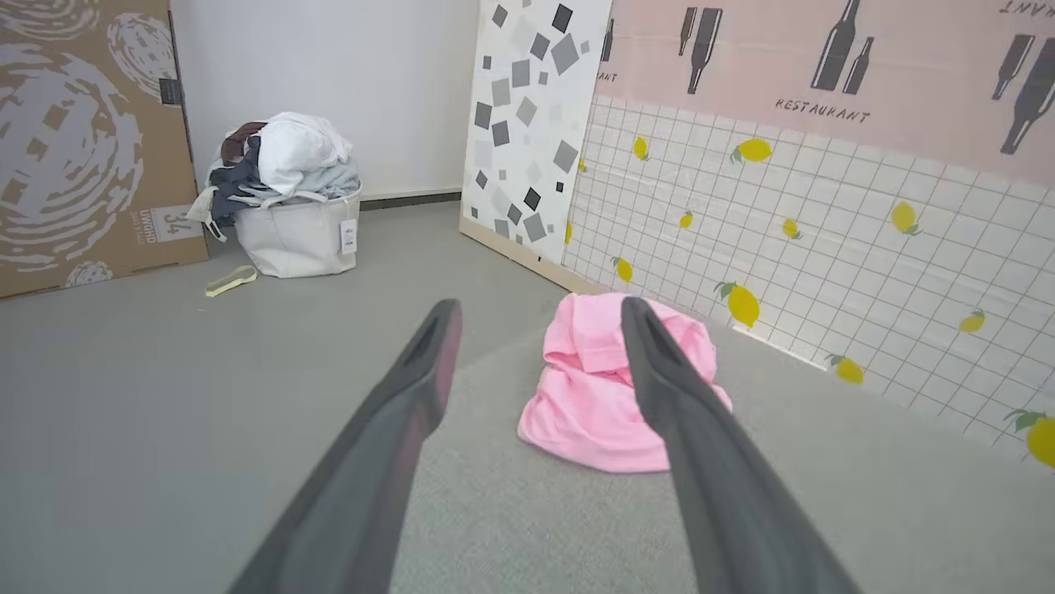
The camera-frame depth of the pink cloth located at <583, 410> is 33.1cm.
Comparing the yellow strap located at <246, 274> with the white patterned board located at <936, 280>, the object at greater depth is the yellow strap.
